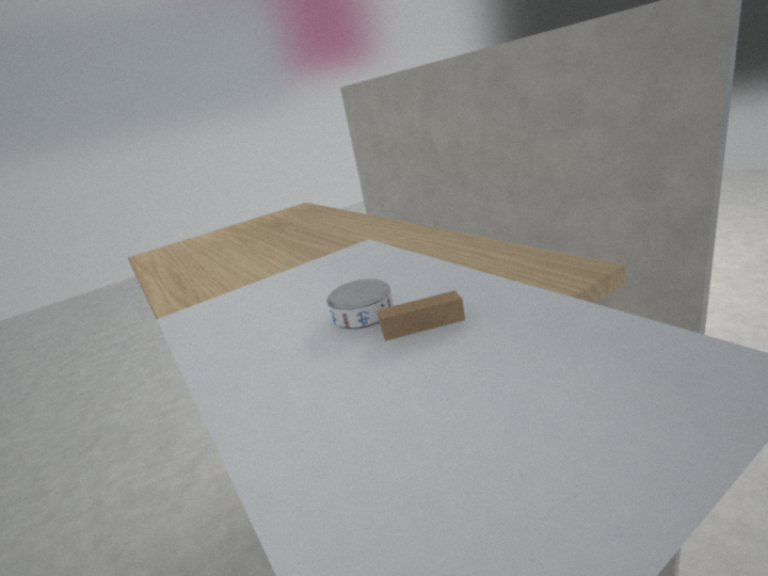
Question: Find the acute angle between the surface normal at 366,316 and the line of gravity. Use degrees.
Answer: 90

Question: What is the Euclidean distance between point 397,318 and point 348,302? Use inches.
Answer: 3

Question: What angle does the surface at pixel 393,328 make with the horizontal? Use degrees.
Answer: 90

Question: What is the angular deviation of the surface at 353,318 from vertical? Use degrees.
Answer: 0

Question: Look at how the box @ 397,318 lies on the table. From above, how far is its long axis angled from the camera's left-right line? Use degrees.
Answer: 11

